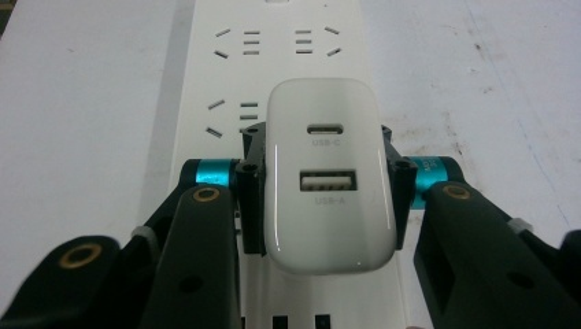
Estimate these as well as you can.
- How wide is the white charger at [329, 220] where the fingers would close on it?
- Close to 34 mm.
- I want to know how far the power strip at [267, 43] is from the camera.
- Looks like 143 mm.
- camera to the white charger at [329, 220] distance pls
- The white charger at [329, 220] sits about 77 mm away.
